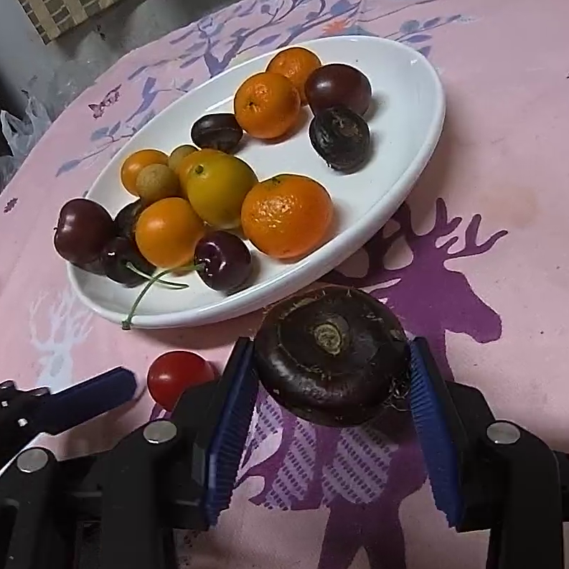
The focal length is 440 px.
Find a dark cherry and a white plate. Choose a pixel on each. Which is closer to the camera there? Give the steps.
Dark cherry: at (221, 252), depth ~ 20.1 cm
White plate: at (408, 103), depth ~ 24.9 cm
Compare the depths: 20.1 < 24.9
Closer: dark cherry
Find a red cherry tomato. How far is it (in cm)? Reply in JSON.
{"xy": [173, 372], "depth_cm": 17.0}
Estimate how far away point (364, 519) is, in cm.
13.0
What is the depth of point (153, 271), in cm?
24.4
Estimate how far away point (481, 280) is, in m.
0.17
